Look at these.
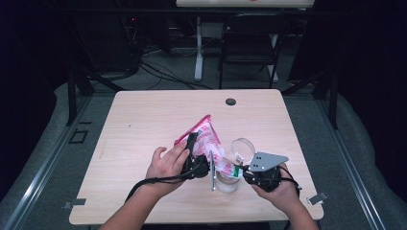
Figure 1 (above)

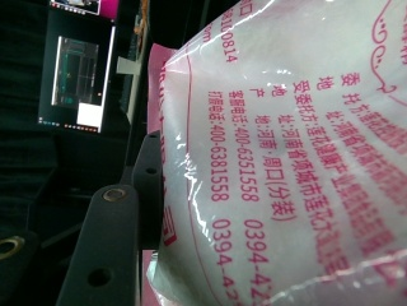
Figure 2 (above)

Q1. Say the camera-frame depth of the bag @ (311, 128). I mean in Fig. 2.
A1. ~0.10 m

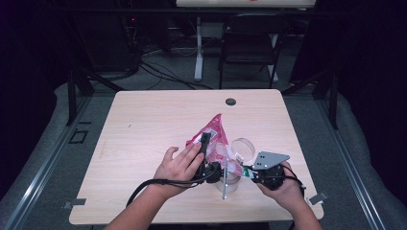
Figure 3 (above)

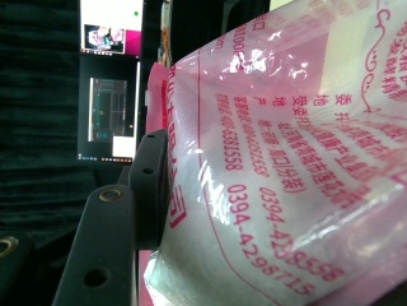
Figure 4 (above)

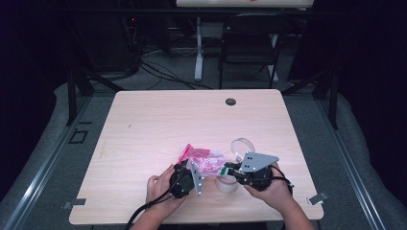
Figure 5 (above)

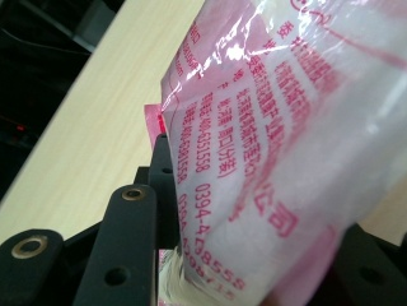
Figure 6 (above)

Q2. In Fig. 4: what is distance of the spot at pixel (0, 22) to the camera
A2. ~1.74 m

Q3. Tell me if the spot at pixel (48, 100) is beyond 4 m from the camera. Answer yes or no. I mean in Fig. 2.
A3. No

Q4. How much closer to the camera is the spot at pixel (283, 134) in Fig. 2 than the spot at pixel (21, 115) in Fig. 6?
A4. 1.66 m

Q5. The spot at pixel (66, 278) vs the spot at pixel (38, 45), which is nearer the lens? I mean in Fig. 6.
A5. The spot at pixel (66, 278)

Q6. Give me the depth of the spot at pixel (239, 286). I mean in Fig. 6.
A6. ~0.06 m

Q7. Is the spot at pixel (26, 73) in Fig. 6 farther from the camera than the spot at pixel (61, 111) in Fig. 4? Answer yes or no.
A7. No

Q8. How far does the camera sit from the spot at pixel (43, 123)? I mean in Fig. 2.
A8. ~1.58 m

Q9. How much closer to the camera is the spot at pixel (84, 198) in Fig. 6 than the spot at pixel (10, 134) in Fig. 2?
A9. 1.45 m

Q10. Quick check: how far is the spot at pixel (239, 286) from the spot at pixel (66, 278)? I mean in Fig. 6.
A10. ~0.04 m

